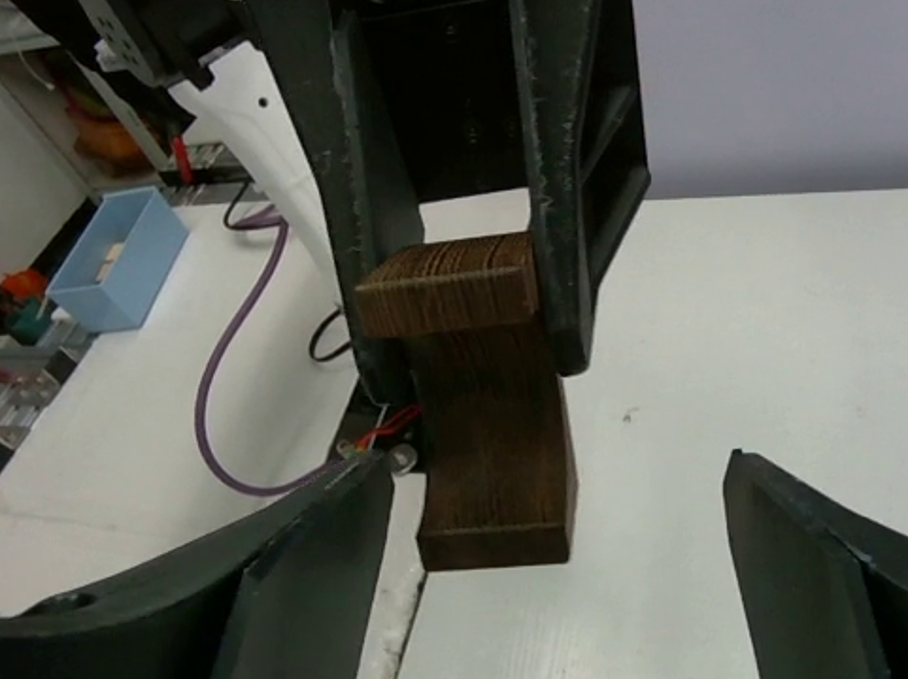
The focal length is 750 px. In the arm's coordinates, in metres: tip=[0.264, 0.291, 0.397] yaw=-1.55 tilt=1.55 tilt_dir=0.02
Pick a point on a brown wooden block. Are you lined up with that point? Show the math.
Brown wooden block: pixel (461, 300)
Where the gripper would land if it went straight down: (554, 466)
Gap right in the image ≈ -0.009 m
Gap up in the image ≈ 0.009 m
Image right, in the arm's axes = (cos(yaw), sin(yaw)) = (cos(-1.55), sin(-1.55)) = (0.021, -1.000)
Image up, in the arm's axes = (-sin(yaw), cos(yaw)) = (1.000, 0.021)
Move = gap right * image right + gap up * image up = -0.009 * (0.021, -1.000) + 0.009 * (1.000, 0.021) = (0.009, 0.009) m
New position = tip + move = (0.264, 0.291) + (0.009, 0.009) = (0.273, 0.300) m
Length of the move = sqrt(0.009^2 + 0.009^2) = 0.013 m
Lined up (within 0.02 m)? 0.013 < 0.02, so yes
